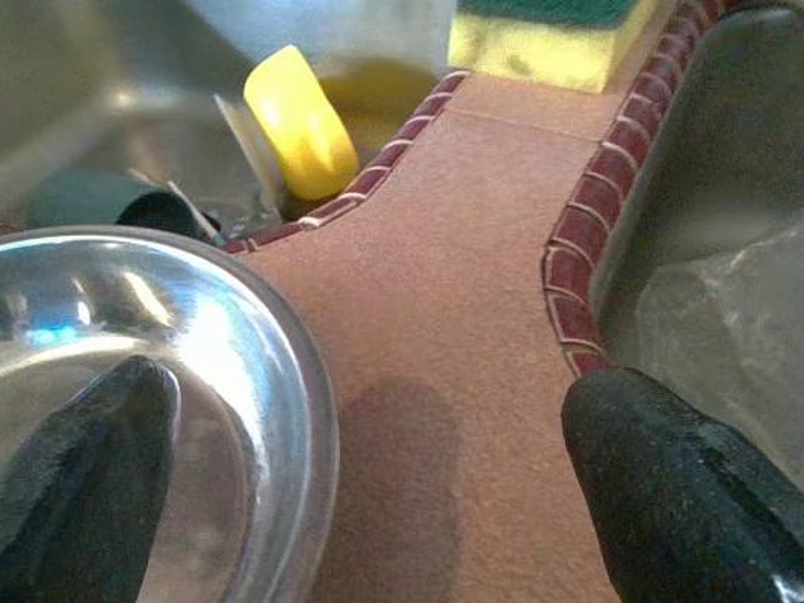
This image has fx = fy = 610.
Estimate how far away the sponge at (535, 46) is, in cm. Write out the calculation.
Actual span ≈ 7.3 cm
Edges: (449, 46), (632, 46)
Span in pixels = 632 - 449 = 183 px
Distance from the camera = focal length × actual span / span in pixels = 610 × 7.3 / 183 = 24.3 cm
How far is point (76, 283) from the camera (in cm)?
16.9
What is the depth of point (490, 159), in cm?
22.2
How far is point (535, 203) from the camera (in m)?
0.20
